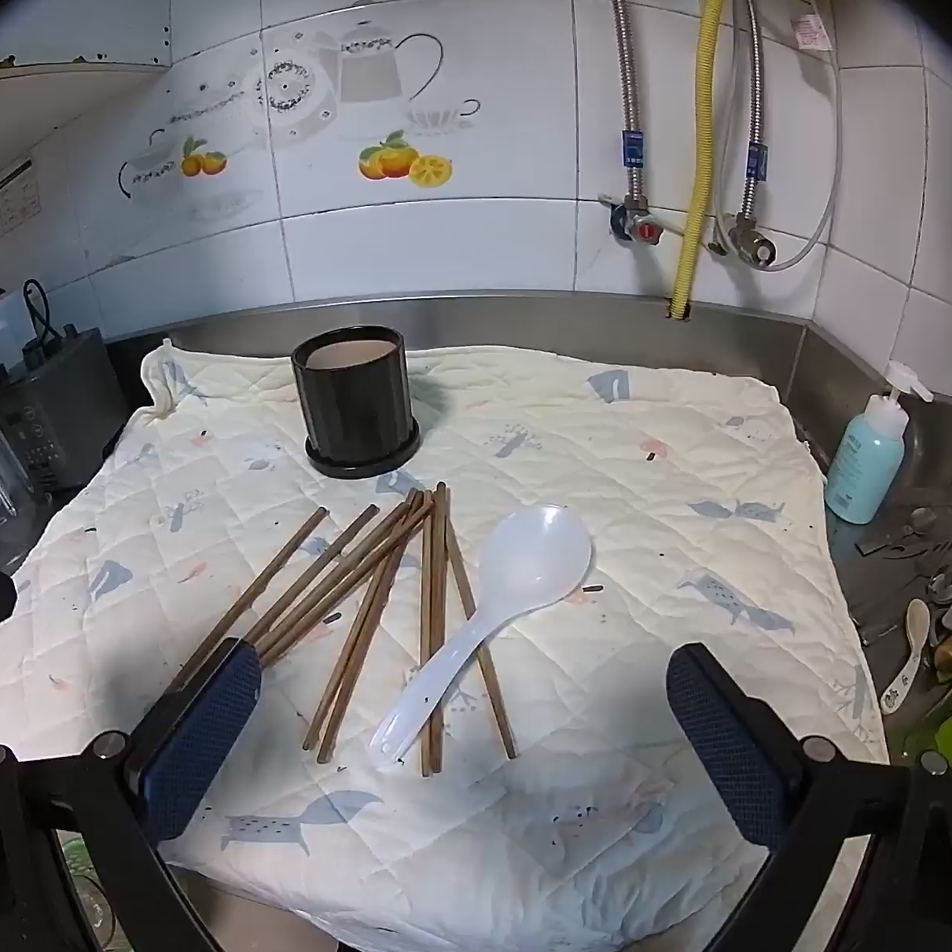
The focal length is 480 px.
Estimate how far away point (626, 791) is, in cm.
21.1
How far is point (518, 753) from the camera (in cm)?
23.9
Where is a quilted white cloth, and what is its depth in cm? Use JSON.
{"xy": [596, 851], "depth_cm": 18.6}
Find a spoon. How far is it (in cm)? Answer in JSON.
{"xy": [534, 557], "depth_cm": 35.1}
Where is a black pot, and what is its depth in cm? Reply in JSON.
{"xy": [351, 373], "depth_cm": 37.5}
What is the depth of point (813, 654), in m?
0.26
